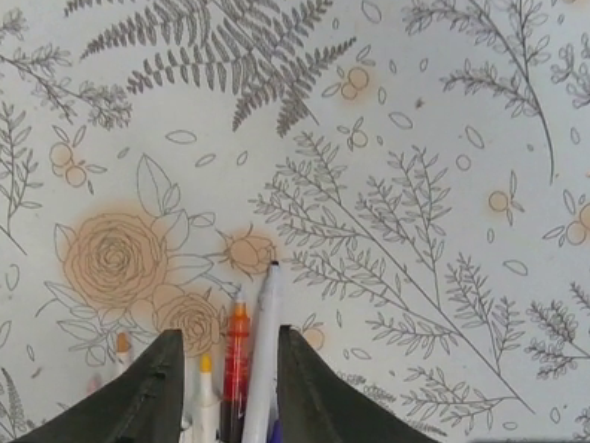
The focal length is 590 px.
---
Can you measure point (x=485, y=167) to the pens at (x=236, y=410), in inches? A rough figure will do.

6 inches.

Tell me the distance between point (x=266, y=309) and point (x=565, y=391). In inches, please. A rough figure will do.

5 inches.

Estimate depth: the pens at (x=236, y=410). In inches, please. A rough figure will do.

9 inches.

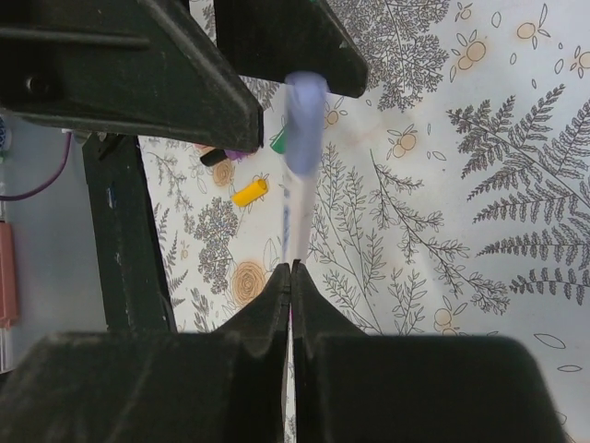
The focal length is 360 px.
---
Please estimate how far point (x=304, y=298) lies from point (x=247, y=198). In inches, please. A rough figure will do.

8 inches.

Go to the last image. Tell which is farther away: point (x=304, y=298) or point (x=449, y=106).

Point (x=449, y=106).

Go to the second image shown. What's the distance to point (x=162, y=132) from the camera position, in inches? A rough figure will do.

4 inches.

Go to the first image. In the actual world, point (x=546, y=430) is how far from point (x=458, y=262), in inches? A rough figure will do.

3 inches.

